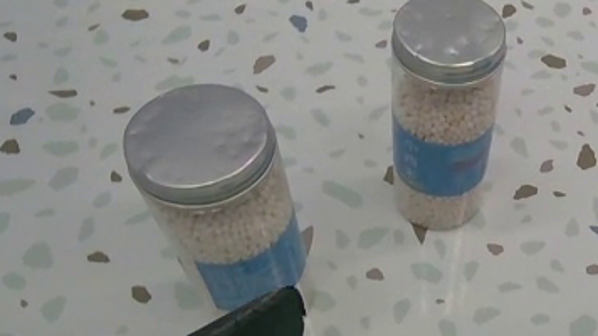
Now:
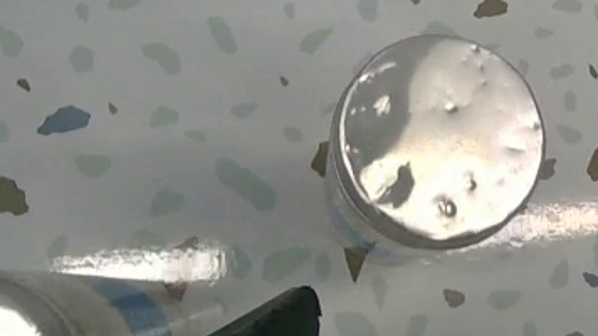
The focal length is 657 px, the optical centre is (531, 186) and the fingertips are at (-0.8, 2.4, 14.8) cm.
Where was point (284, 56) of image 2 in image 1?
[359, 123]
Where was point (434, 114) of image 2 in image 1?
[442, 19]
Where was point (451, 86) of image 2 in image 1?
[449, 9]
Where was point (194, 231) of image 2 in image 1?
[310, 223]
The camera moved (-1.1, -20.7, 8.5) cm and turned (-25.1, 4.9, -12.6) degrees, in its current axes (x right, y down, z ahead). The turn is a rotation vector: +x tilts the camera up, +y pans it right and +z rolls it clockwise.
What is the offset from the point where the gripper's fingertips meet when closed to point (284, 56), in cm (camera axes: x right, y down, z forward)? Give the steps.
Match in image 1: (359, 123)
Lens distortion: small
With the camera's turn undone = (359, 123) rotated by (25.1, -4.9, 12.6) degrees = (319, -261)
Parallax in y = -261 - 56 = -317 px
Pixels from centre = -261 - 186 = -447 px
Depth = (focal length × move down - pixels from centre × move ahead) / parallax = (657 × (-20.7) - (-447) × 8.5) / (-317) = (-13599.9 - (-3799.5)) / (-317) = -9800.4 / (-317) = 30.9 cm
Right of the camera = (x - centre x) × depth / focal length = (284 - 531) × 30.9 / 657 = -11.6 cm
Down from the camera = (y - centre y) × depth / focal length = (56 - 186) × 30.9 / 657 = -6.1 cm
From the fingertips = (right, down, depth) - fingertips = (-11.6, -6.1, 30.9) - (-0.8, 2.4, 14.8) = (-10.8, -8.5, 16.1) cm
Between the fingers? no
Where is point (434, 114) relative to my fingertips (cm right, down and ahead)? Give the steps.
Match in image 1: (442, 19)
Lens distortion: small
With the camera's turn undone = (442, 19) rotated by (25.1, -4.9, 12.6) degrees = (440, -386)
Parallax in y = -386 - 114 = -500 px
Pixels from centre = -386 - 186 = -572 px
Depth = (focal length × move down - pixels from centre × move ahead) / parallax = (657 × (-20.7) - (-572) × 8.5) / (-500) = (-13599.9 - (-4862)) / (-500) = -8737.9 / (-500) = 17.5 cm
Right of the camera = (x - centre x) × depth / focal length = (434 - 531) × 17.5 / 657 = -2.6 cm
Down from the camera = (y - centre y) × depth / focal length = (114 - 186) × 17.5 / 657 = -1.9 cm
From the fingertips = (right, down, depth) - fingertips = (-2.6, -1.9, 17.5) - (-0.8, 2.4, 14.8) = (-1.8, -4.3, 2.7) cm
Between the fingers? no
